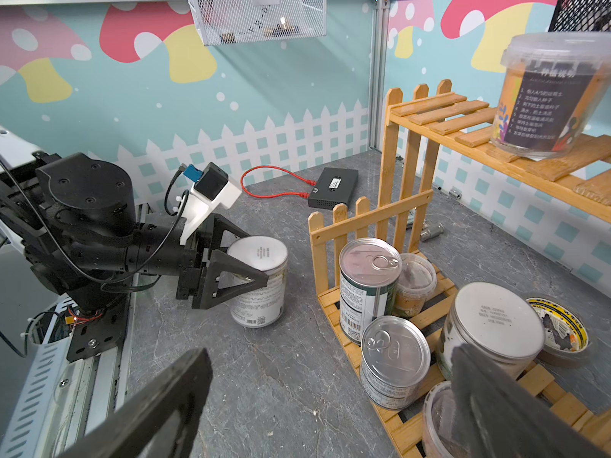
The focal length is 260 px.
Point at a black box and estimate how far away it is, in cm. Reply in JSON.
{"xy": [333, 189], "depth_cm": 65.9}
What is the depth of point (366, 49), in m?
0.762
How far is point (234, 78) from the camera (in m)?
0.643
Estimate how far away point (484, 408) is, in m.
0.077
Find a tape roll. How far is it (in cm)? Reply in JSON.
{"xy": [570, 345], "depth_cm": 35.7}
